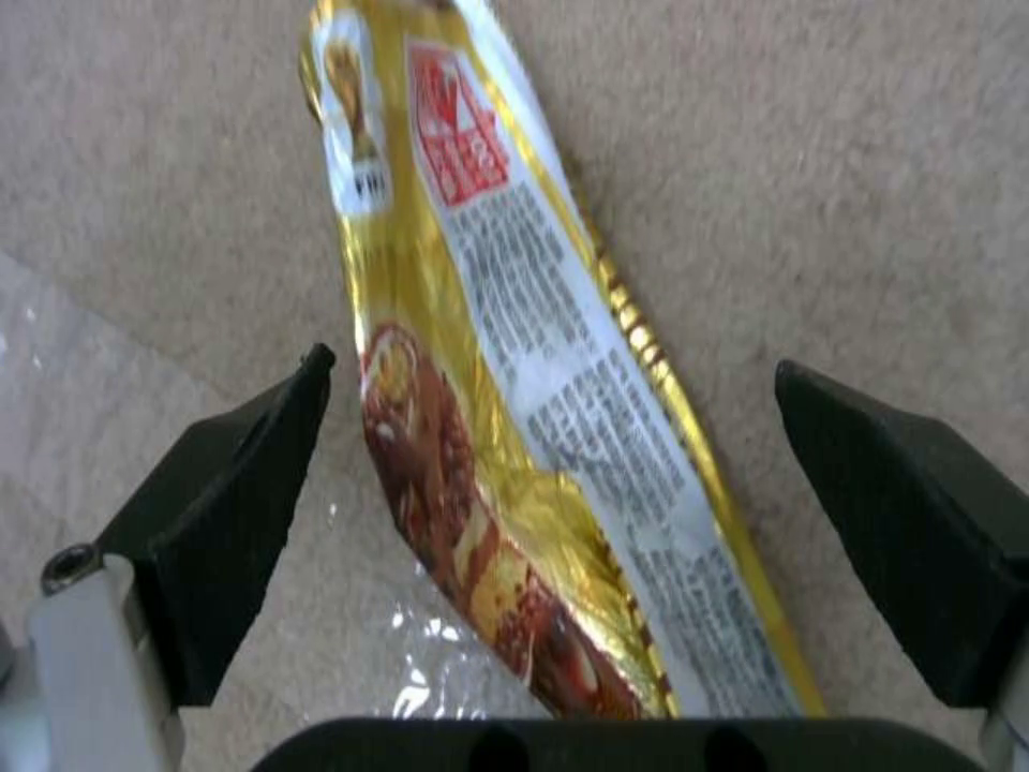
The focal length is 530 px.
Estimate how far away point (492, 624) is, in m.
0.107
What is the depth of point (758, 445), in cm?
11.7
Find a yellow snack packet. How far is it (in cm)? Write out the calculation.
Pixel: (526, 429)
Endpoints: (368, 446), (646, 323)
Size in the image = sqrt((646 - 368)**2 + (446 - 323)**2) = 304 px
Actual size ~ 6.7 cm
Distance = focal length * actual size / size in the image = 530 * 6.7 / 304 = 11.7 cm
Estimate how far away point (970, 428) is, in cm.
10.9
